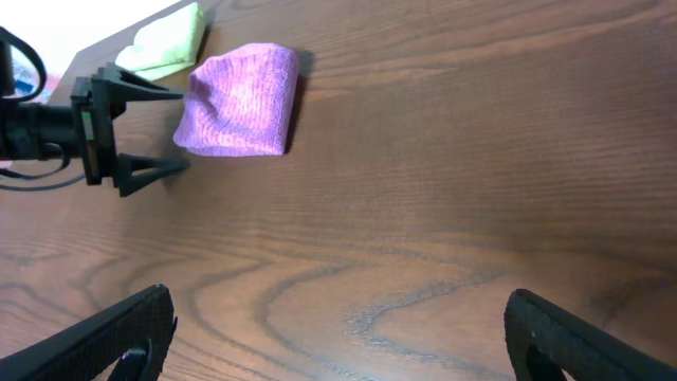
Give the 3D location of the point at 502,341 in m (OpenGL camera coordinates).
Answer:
(0.102, -0.092, -0.207)

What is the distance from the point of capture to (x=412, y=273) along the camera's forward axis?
0.25m

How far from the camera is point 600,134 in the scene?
229mm

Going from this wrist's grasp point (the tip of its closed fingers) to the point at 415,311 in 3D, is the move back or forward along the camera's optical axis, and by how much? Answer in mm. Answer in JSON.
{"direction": "forward", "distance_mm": 142}

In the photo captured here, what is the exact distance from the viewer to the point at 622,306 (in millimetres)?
188

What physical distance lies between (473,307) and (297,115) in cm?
25.8

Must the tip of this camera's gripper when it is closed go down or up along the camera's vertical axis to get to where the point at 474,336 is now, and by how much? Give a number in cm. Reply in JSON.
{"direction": "down", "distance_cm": 5.8}

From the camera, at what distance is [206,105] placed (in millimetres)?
398

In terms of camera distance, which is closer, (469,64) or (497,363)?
(497,363)

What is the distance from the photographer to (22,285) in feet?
1.67

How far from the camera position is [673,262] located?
0.19m

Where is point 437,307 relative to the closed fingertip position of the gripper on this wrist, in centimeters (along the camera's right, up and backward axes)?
(6.9, -4.5, -13.7)

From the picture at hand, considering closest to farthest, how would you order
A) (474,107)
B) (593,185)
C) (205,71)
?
(593,185) < (474,107) < (205,71)

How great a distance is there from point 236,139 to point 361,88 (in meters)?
0.14

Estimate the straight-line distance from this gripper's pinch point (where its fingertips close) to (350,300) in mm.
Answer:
175

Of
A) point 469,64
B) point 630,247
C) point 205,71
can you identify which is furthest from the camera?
point 205,71

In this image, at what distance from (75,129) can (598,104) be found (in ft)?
1.46

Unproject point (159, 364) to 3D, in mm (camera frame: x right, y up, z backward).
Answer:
(-47, -47, -90)

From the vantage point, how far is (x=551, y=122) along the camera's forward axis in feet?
0.81

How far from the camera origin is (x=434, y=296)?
9.27 inches

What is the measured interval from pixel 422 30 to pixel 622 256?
0.26 metres

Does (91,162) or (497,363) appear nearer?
(497,363)

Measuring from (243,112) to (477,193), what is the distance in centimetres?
25.3

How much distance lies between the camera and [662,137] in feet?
0.69

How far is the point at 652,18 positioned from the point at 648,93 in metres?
0.07

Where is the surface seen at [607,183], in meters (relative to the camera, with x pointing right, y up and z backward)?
(0.172, 0.003, -0.215)

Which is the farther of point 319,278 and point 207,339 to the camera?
point 207,339
